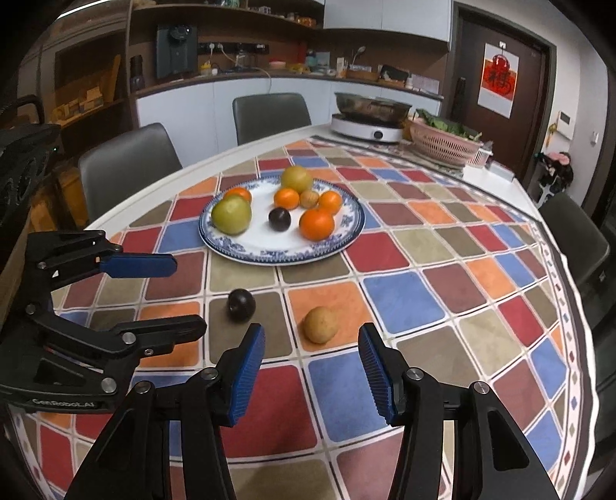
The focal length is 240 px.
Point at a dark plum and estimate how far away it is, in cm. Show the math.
Pixel: (241, 305)
Edges: (241, 288), (241, 324)
Span in the image = 324 - 288 = 36 px
Physical span: about 2.9 cm
Depth = focal length * physical span / span in the image = 240 * 2.9 / 36 = 19.3 cm
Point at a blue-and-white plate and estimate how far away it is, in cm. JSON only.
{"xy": [270, 254], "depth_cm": 23.7}
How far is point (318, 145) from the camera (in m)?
0.58
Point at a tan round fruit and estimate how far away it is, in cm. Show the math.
Pixel: (320, 324)
Edges: (315, 307), (324, 345)
Span in the image = sqrt((324 - 315)^2 + (345 - 307)^2) = 39 px
Physical span: about 3.0 cm
Depth = focal length * physical span / span in the image = 240 * 3.0 / 39 = 18.5 cm
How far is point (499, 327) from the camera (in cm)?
19.0
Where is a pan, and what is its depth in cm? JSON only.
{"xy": [368, 119], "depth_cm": 60.1}
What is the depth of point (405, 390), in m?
0.07
